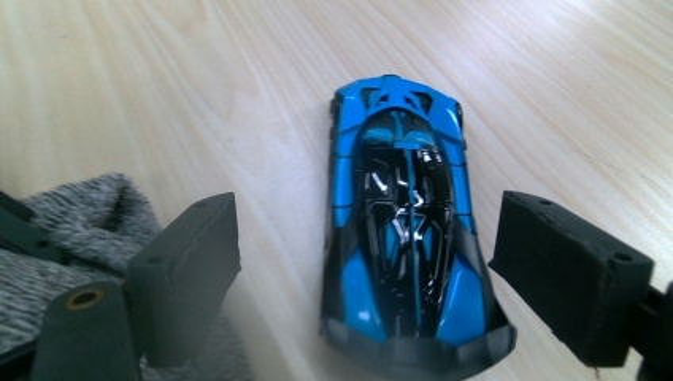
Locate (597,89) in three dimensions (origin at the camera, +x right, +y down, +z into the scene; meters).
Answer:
(0.170, -0.065, 0.223)

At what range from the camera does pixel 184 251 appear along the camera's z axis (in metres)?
0.068

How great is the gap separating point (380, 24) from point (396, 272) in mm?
184

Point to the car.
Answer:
(405, 230)

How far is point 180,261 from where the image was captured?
6.6 centimetres

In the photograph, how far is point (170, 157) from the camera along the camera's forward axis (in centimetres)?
18.0

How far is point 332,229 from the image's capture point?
14.2 centimetres

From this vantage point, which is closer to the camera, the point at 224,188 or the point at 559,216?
the point at 559,216

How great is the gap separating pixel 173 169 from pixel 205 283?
0.119 meters

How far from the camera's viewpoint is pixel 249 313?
0.147 m

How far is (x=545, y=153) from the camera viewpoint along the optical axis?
0.196 m

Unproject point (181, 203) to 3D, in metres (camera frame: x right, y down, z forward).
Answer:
(-0.076, 0.007, 0.169)

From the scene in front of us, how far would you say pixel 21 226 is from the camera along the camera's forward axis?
118 mm

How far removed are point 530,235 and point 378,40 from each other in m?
0.186

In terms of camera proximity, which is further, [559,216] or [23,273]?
[23,273]

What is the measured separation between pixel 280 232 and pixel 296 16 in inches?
6.26

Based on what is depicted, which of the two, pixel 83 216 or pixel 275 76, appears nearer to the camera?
pixel 83 216

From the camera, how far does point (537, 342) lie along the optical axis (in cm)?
14.9
